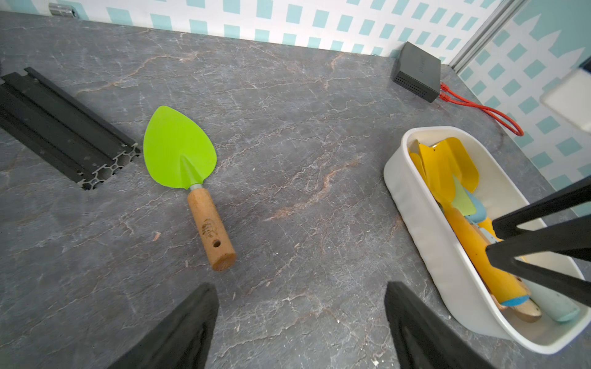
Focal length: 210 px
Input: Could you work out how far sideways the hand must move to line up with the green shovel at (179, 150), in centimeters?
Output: left 14.2
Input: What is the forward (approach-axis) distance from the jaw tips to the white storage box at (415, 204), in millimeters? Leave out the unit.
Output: 157
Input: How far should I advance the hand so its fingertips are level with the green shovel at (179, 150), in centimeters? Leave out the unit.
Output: 17.2
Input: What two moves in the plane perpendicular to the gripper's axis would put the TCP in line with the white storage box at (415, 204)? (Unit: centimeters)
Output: right 14.8, down 5.8
